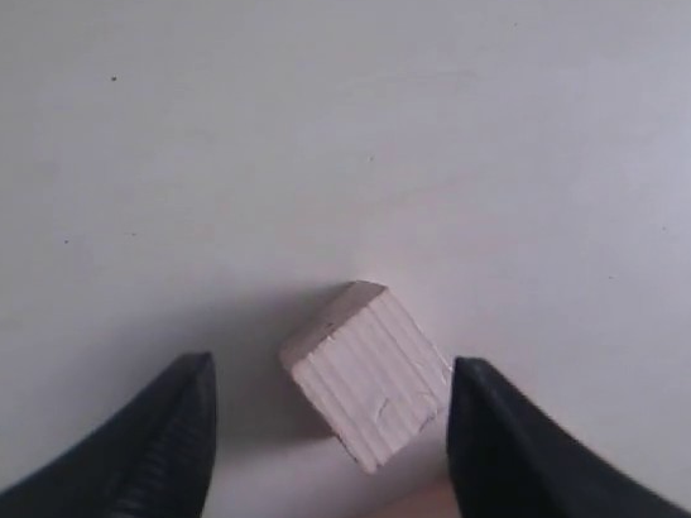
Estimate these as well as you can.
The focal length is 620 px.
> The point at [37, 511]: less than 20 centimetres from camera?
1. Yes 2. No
1
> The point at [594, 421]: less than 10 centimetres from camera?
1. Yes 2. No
2
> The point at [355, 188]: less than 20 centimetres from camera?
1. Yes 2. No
2
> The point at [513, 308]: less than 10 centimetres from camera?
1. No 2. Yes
1
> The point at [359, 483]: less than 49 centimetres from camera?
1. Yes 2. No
1
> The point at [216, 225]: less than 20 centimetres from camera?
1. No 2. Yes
1
